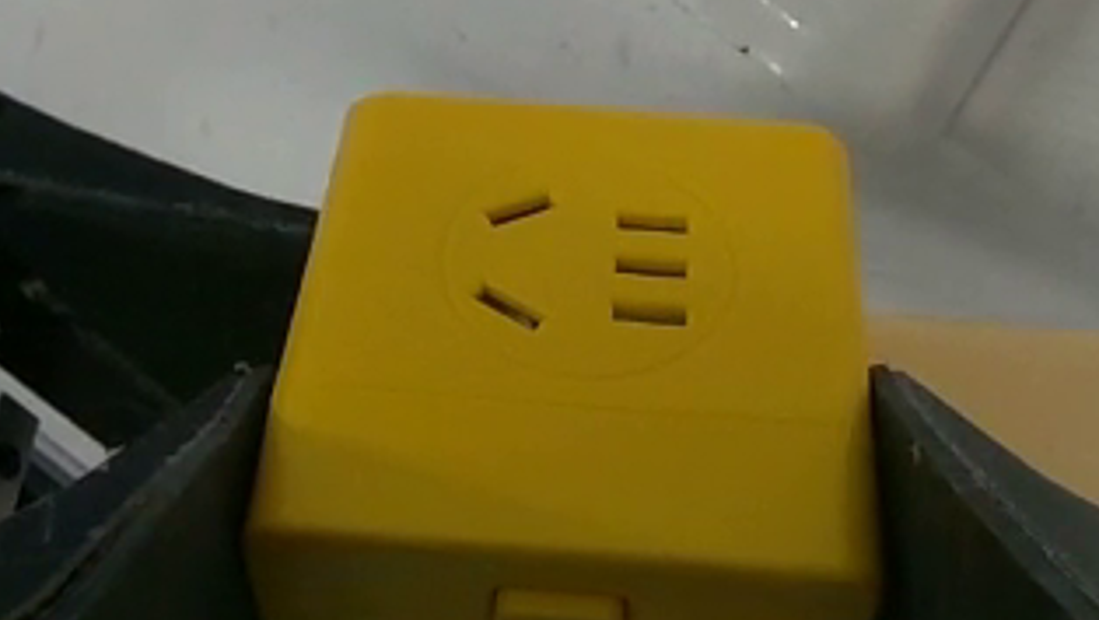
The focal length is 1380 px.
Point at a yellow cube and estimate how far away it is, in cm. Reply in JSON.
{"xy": [565, 481], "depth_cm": 12.5}
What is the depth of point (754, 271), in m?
0.142
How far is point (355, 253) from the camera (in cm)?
14.1
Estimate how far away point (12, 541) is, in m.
0.095
